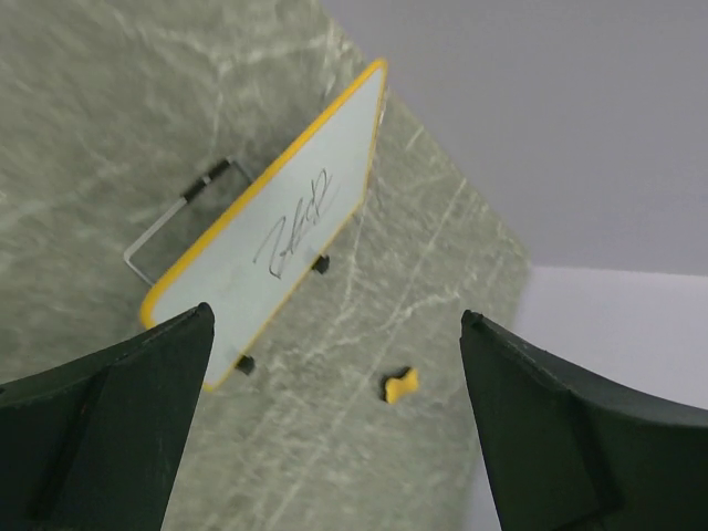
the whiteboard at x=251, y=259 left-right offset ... 8 centimetres to the left.
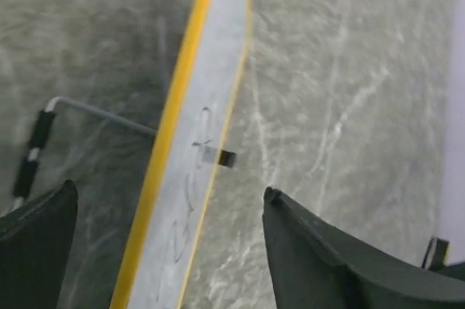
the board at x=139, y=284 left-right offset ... 1 centimetre to the left.
